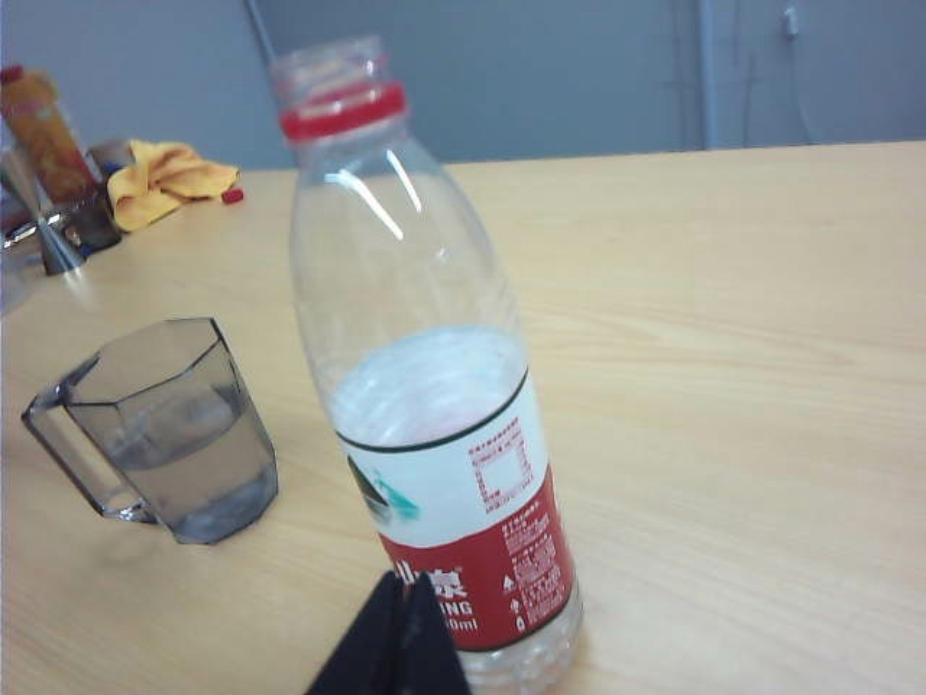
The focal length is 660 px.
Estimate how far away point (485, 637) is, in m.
0.21
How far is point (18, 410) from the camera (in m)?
0.55
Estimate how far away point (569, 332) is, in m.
0.46
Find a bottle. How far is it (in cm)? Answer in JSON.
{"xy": [436, 436], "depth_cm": 17.4}
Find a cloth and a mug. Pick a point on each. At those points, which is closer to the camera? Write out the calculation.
Cloth: at (167, 177), depth ≈ 103.3 cm
Mug: at (167, 436), depth ≈ 31.2 cm
Compare the depths: 31.2 < 103.3
Answer: mug
